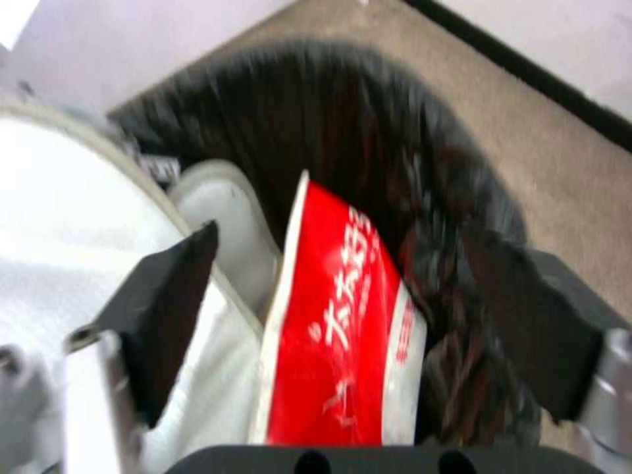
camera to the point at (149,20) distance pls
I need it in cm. Roughly 73.0cm.
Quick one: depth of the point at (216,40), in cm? Roughly 87.6cm.
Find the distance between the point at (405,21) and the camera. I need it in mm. Roughly 1056mm.
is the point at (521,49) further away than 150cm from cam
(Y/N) N.
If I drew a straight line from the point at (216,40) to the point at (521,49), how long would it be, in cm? Roughly 88.1cm.
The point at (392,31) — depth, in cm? Roughly 102.5cm.
